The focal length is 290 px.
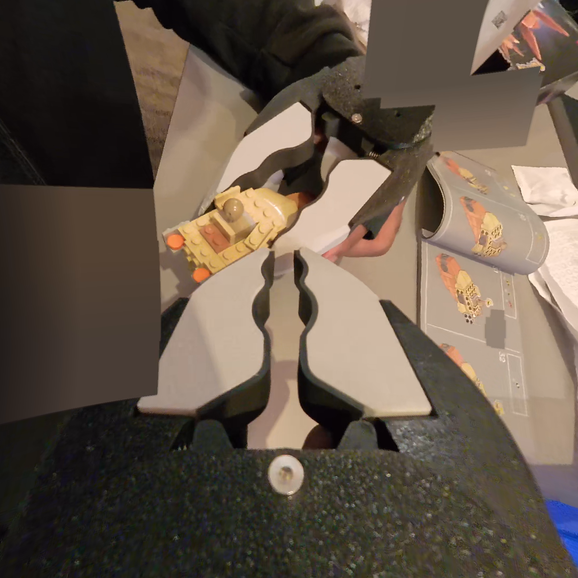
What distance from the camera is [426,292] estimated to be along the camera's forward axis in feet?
0.942

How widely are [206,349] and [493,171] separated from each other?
1.481 feet

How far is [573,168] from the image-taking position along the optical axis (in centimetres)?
45.4

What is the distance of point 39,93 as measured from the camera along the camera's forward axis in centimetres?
15.6

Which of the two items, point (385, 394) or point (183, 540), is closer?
point (183, 540)

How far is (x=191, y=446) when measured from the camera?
6.3 centimetres

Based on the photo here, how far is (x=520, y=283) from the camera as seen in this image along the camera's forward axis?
340 millimetres

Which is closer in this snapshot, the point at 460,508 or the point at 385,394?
the point at 460,508

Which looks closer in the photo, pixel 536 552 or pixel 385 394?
pixel 536 552

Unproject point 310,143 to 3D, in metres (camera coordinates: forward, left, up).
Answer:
(0.169, -0.012, 0.087)

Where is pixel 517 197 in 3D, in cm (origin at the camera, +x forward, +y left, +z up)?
(35.1, -27.4, 11.2)

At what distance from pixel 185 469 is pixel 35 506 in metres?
0.025

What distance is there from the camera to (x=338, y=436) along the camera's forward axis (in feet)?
0.252

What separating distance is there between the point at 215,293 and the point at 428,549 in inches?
3.05

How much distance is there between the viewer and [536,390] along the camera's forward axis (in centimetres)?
30.3

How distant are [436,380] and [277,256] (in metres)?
0.098

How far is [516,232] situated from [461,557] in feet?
1.117

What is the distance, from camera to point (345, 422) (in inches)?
2.78

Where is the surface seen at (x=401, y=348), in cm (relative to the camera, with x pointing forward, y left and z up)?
(8.0, -3.0, -1.5)

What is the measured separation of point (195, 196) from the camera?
24.0cm

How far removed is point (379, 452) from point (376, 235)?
0.480ft
